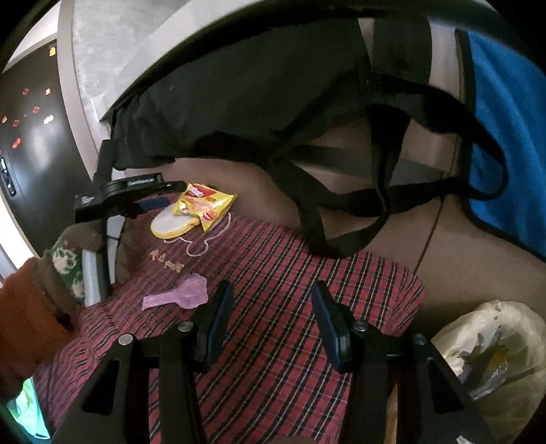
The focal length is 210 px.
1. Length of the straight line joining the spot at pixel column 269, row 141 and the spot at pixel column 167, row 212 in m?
Approx. 0.263 metres.
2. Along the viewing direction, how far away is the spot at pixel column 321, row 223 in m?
Approx. 0.228 metres.
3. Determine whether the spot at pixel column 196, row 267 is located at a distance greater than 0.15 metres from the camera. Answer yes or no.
Yes.
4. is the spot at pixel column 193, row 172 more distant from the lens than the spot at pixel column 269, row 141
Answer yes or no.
Yes.
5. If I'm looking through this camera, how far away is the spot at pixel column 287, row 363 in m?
Approx. 0.159 metres.
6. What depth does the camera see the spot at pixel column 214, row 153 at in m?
Approx. 0.265 metres.
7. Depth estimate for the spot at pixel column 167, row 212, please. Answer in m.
Approx. 0.362 metres.
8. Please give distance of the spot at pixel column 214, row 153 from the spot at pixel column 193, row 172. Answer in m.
Approx. 0.116 metres.
